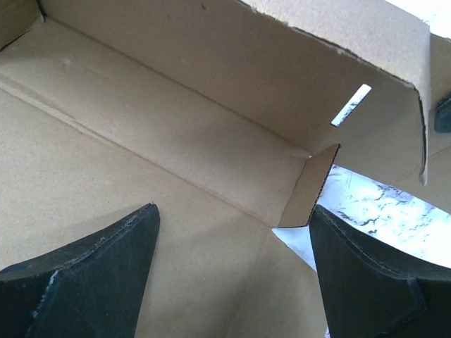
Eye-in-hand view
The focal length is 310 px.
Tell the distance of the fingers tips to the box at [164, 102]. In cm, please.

7.8 centimetres

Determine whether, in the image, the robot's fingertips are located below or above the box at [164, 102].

below

